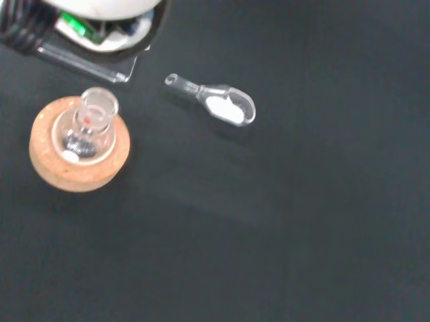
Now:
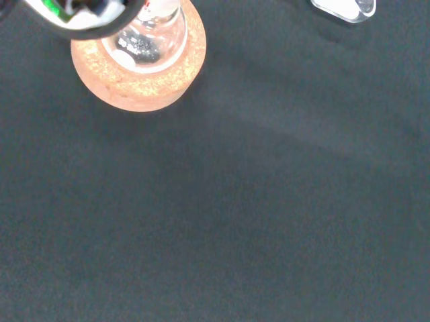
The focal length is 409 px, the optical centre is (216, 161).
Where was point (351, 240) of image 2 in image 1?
[243, 285]
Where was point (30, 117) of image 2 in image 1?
out of view
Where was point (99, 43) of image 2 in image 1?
[51, 145]
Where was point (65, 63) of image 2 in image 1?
[24, 159]
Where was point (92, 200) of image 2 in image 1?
[40, 260]
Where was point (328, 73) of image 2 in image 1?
[223, 161]
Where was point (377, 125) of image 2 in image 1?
[261, 198]
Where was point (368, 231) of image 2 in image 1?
[256, 278]
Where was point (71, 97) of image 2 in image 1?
[27, 183]
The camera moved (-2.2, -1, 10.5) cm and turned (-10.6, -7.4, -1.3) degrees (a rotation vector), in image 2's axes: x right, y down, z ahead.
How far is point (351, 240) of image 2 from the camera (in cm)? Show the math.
In image 1: (243, 285)
Lens distortion: small
Corrected for the turn = (243, 285) rotated by (10.6, 7.4, 1.3) degrees = (293, 208)
Shift in x = 293 - 351 = -58 px
Pixels from centre = 293 - 216 = 77 px
Depth = (focal length * move right - pixels from centre * move ahead) / shift = (409 * (-2.2) - 77 * 10.5) / (-58) = (-899.8 - 808.5) / (-58) = -1708.3 / (-58) = 29.5 cm
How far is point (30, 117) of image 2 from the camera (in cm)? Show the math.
In image 1: out of view, so can't triangulate
Depth by eye: about 23.9 cm
